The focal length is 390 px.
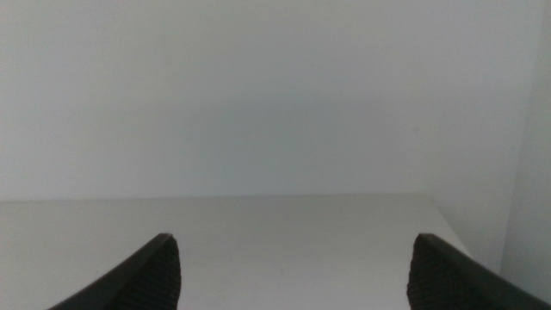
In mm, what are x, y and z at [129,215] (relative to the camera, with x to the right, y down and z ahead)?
(-223, 93, 597)

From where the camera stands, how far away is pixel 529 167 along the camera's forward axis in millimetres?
589

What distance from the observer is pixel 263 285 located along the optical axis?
1.422 feet

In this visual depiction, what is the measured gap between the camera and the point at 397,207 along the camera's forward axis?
1.940 ft

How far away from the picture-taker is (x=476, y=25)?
0.555 meters

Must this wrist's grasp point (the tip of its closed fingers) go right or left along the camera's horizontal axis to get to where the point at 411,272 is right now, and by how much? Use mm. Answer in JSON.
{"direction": "right", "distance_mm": 34}

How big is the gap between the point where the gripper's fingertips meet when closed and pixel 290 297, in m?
0.318

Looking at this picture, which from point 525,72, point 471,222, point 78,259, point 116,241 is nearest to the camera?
point 78,259

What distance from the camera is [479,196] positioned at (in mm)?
641

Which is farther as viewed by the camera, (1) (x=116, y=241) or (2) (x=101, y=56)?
(2) (x=101, y=56)

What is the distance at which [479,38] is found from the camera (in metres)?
0.560

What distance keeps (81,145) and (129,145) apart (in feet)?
0.264

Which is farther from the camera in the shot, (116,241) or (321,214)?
(321,214)

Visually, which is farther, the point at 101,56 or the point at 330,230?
the point at 101,56

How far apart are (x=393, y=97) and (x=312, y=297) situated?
32.9 cm

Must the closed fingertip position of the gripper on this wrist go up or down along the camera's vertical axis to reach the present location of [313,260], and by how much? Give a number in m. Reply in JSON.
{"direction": "down", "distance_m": 0.097}

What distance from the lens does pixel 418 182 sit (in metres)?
0.639

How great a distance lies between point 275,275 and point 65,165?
0.428 metres

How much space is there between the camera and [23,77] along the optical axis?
606mm

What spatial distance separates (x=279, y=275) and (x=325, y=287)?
0.184 ft

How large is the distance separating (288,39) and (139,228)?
348 mm

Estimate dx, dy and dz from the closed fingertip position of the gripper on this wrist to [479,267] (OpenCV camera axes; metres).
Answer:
(0.042, -0.005, -0.025)

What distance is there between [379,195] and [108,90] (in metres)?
0.461

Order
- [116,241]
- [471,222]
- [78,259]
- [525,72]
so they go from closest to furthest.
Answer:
1. [78,259]
2. [116,241]
3. [525,72]
4. [471,222]

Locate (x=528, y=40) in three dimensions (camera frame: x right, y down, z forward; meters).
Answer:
(0.361, -0.164, 0.557)

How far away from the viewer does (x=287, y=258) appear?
48.0cm

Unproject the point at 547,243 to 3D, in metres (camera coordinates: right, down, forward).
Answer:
(0.387, 0.125, 0.553)
